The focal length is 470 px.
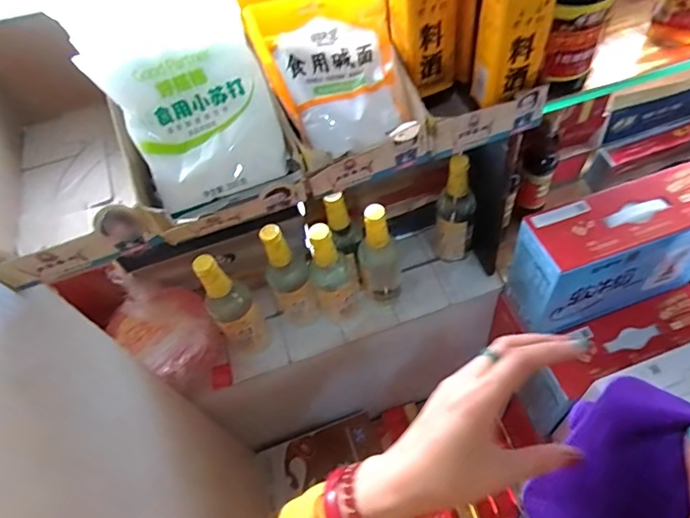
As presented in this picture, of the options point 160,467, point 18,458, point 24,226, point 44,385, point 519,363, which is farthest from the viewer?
point 160,467

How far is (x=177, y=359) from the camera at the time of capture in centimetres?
72.7

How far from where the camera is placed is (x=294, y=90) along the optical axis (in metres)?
0.450

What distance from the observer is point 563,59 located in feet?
1.569

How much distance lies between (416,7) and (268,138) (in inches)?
7.27

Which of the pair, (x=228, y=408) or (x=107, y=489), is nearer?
(x=107, y=489)

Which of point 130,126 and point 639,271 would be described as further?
point 639,271

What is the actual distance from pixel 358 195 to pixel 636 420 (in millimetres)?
544

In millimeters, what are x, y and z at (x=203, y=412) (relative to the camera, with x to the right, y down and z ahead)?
(-236, 259, 817)

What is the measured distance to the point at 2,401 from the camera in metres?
0.373

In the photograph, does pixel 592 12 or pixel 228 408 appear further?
pixel 228 408

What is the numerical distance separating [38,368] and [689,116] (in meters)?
1.123

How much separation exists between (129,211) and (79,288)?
474 mm

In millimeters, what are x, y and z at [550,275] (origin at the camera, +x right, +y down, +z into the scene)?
(290, 23, 631)

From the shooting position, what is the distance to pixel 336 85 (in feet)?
1.516

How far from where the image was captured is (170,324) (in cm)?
76.0

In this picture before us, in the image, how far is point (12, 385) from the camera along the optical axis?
0.384 metres

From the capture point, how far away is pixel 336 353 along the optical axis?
32.94 inches

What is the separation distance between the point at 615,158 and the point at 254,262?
2.433 feet

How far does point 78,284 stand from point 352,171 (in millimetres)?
543

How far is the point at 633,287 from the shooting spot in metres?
0.738

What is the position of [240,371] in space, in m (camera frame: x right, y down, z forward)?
(-0.168, 0.184, 0.784)

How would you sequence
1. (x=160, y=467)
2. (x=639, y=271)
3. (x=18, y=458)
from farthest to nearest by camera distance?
(x=639, y=271)
(x=160, y=467)
(x=18, y=458)
